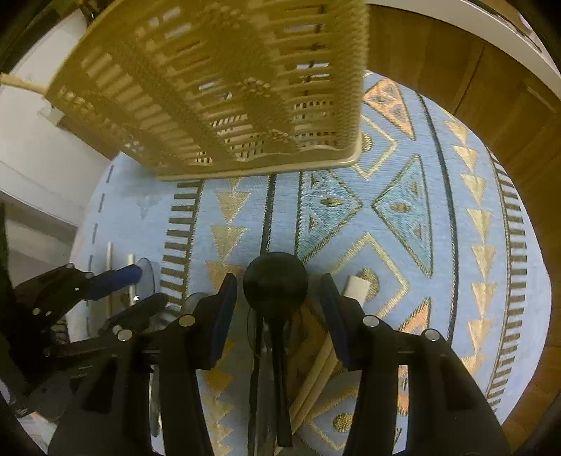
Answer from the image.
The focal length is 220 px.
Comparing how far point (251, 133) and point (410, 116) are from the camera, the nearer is point (251, 133).
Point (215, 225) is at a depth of 15.8 centimeters.
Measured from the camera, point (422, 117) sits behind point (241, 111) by 4.0 centimeters.
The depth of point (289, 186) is 15.1 centimeters.
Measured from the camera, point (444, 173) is 12.4 centimeters away.
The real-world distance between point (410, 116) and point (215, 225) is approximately 18.4 centimeters.
